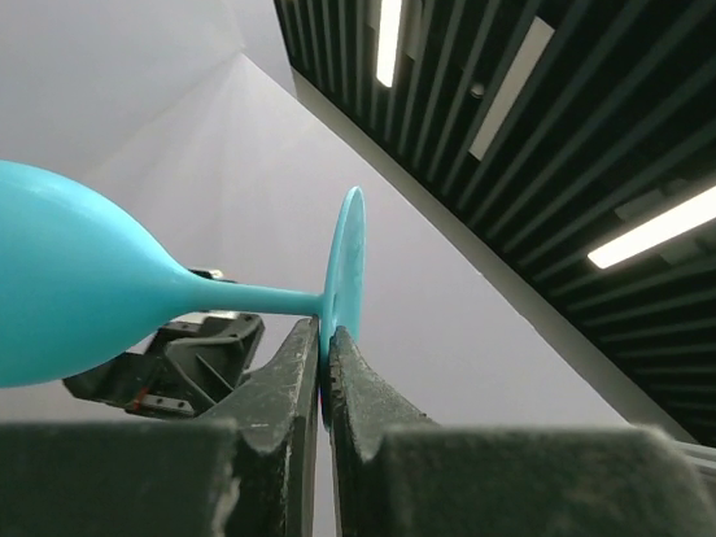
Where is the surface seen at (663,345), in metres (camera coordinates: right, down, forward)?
(1.772, 0.448, 3.032)

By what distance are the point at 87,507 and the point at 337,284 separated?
0.112 meters

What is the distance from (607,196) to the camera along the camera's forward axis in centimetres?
243.5

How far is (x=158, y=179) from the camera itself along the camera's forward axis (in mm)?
946

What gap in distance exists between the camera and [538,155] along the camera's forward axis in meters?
2.617

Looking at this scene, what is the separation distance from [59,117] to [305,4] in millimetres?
2911

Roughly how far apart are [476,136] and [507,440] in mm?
3037

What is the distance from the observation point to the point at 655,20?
1655 mm

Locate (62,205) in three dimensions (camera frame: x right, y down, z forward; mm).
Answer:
(-78, -17, 130)

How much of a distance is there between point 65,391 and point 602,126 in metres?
2.137

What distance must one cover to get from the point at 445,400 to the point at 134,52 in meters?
0.792

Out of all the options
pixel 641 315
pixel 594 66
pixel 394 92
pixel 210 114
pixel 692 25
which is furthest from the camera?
pixel 394 92

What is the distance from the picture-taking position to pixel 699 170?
1.965 metres

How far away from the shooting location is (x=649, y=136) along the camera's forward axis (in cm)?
201.3

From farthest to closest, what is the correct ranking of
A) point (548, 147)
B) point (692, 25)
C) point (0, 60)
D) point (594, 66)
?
1. point (548, 147)
2. point (594, 66)
3. point (692, 25)
4. point (0, 60)

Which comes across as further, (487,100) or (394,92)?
(394,92)

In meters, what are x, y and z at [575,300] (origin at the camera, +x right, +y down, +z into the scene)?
(1.432, 0.210, 3.432)

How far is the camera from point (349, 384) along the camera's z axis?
0.096m

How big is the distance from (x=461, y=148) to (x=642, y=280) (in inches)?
48.69

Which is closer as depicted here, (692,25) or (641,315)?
(692,25)

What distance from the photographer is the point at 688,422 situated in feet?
11.281

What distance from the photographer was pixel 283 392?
0.300ft

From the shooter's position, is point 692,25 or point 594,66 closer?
point 692,25
